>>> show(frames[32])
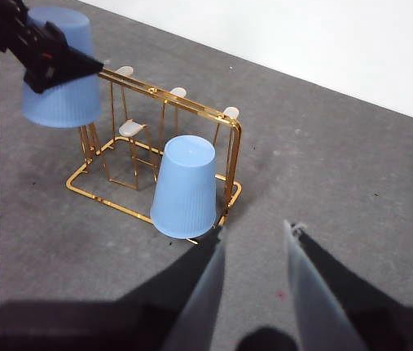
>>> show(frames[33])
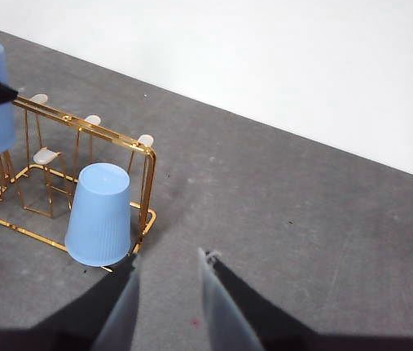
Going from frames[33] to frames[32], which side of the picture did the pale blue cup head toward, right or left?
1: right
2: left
1
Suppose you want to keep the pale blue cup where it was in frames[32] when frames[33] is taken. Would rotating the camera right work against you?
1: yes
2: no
1
